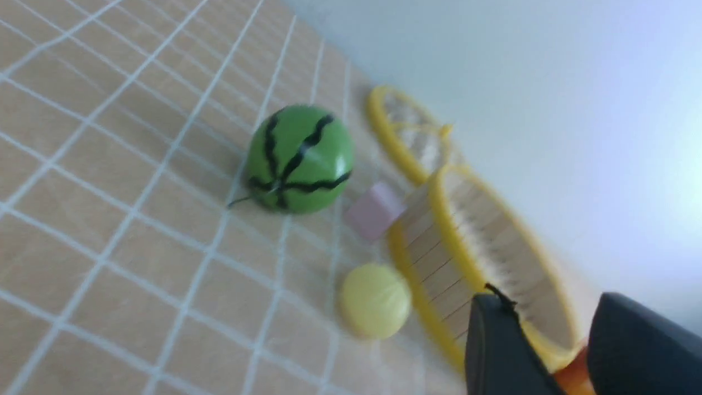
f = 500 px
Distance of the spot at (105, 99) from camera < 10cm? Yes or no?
no
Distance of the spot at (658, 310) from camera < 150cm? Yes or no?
yes
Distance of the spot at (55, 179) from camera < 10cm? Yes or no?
no
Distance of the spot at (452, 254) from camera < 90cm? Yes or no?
yes
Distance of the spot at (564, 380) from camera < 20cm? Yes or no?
no
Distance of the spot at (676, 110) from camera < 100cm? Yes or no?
yes
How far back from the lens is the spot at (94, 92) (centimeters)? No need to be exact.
31
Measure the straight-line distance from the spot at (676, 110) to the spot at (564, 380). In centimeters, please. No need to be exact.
51
